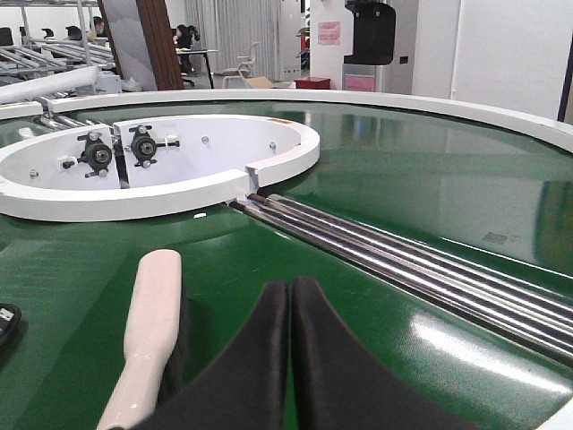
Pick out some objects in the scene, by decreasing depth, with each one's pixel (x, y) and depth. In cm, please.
- black valve: [143, 147], 108.9 cm
- black valve: [97, 154], 100.9 cm
- black plastic object: [10, 314], 38.8 cm
- metal rod: [539, 331], 38.4 cm

